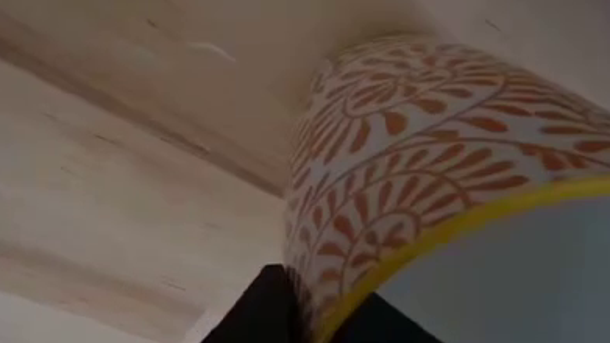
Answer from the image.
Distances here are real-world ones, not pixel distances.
straight-line distance point (13, 63) to point (50, 187): 1.8 in
sensor-to-point (88, 162) distance: 6.6 in
point (66, 105) camera range: 6.2 in
sensor-to-point (50, 187) distance: 6.7 in
point (500, 169) / point (88, 162) distance: 5.4 in
depth at point (350, 39): 6.5 in
deeper object, point (66, 152) vs point (500, 169): Point (66, 152)
distance camera to point (13, 63): 5.8 in
